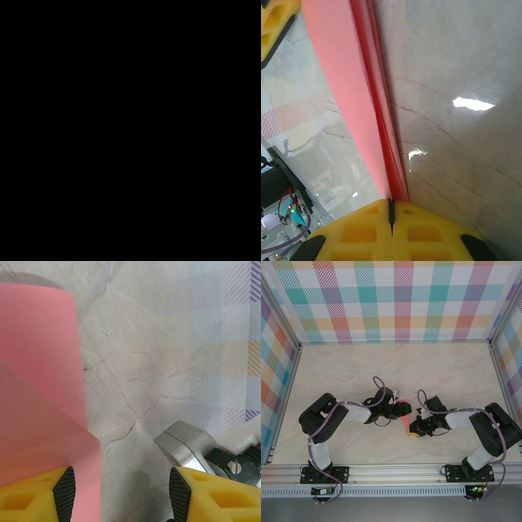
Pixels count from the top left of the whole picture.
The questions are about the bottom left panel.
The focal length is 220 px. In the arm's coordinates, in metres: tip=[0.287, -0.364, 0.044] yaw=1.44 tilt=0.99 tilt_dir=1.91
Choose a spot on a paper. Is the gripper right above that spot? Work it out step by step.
Paper: at (11, 372)
Where the gripper would land: (83, 466)
Gap right in the image ≈ -0.033 m
Gap up in the image ≈ 0.044 m
Image right, in the arm's axes = (cos(yaw), sin(yaw)) = (cos(1.44), sin(1.44)) = (0.130, 0.991)
Image up, in the arm's axes = (-sin(yaw), cos(yaw)) = (-0.991, 0.130)
Move = gap right × image right + gap up × image up = -0.033 × (0.130, 0.991) + 0.044 × (-0.991, 0.130) = (-0.048, -0.027) m
New position = tip + move = (0.287, -0.364) + (-0.048, -0.027) = (0.239, -0.391) m
Distance to move = √((-0.048)² + (-0.027)²) = 0.055 m
Lined up (within 0.02 m)? 0.055 ≥ 0.02, so no
